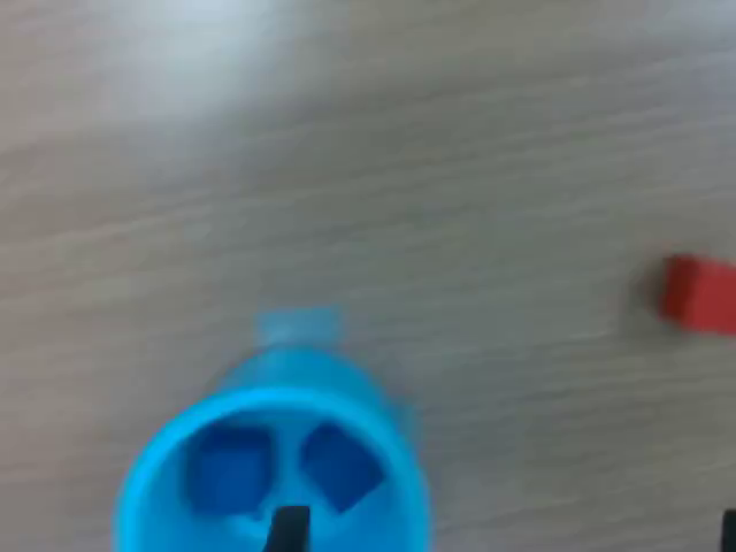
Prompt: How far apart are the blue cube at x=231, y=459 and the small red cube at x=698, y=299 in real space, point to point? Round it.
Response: 7 inches.

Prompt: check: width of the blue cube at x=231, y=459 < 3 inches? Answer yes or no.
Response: Yes.

